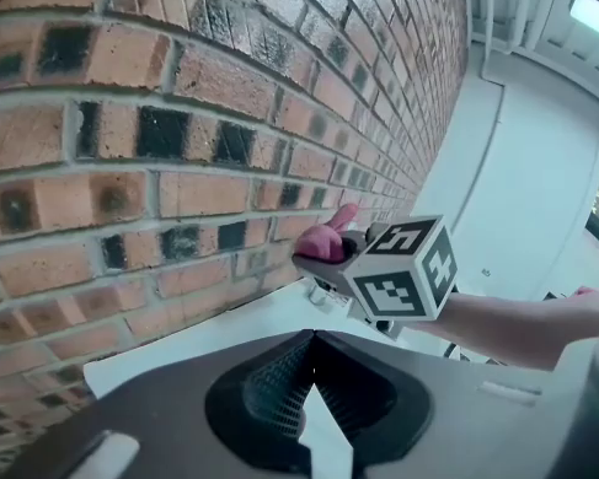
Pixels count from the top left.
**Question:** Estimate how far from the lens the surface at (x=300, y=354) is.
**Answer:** 3.5 in

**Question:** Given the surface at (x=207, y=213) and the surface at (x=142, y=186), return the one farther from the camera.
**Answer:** the surface at (x=207, y=213)

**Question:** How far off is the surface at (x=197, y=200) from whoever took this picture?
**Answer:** 7.8 in

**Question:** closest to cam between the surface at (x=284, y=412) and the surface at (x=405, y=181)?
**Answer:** the surface at (x=284, y=412)

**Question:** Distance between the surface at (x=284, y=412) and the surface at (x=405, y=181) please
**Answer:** 38.8 in

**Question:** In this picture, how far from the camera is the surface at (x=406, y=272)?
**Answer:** 4.6 in

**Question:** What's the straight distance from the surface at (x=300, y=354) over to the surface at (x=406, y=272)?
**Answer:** 3.5 in

